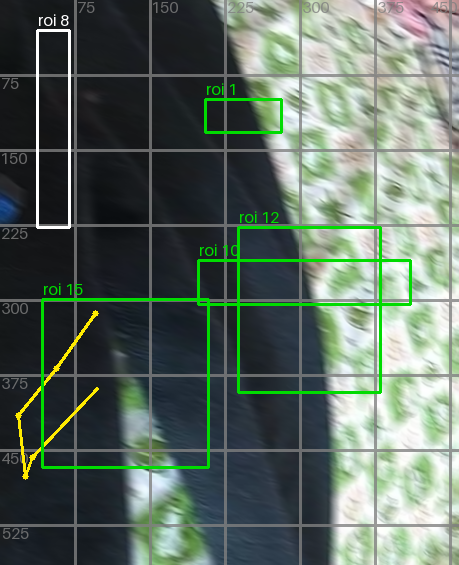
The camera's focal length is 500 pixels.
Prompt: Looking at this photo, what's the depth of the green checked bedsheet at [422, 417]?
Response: 39.8 cm.

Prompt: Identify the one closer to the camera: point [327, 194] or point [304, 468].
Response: Point [304, 468].

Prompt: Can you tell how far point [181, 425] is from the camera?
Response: 20.0 cm.

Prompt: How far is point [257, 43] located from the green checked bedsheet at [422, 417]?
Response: 32.2 cm.

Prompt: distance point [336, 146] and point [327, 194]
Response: 4.9 cm.

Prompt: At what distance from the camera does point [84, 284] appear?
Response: 16.8 cm.

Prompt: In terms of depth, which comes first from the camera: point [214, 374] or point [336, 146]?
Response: Point [214, 374].

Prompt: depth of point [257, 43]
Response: 31.7 cm.

